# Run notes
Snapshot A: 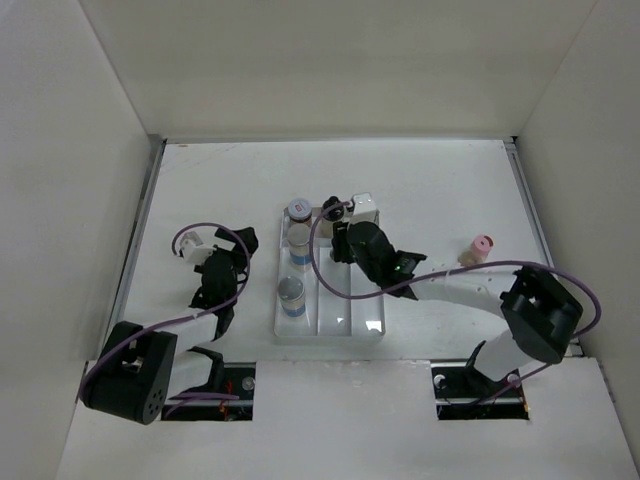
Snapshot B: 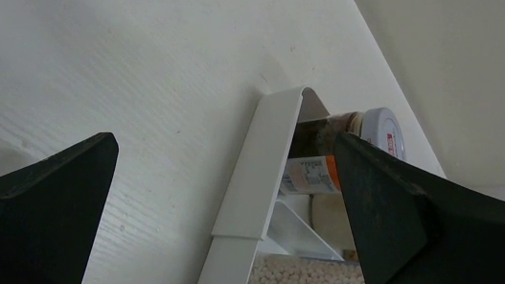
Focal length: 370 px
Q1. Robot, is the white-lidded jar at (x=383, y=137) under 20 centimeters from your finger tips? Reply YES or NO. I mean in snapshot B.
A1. YES

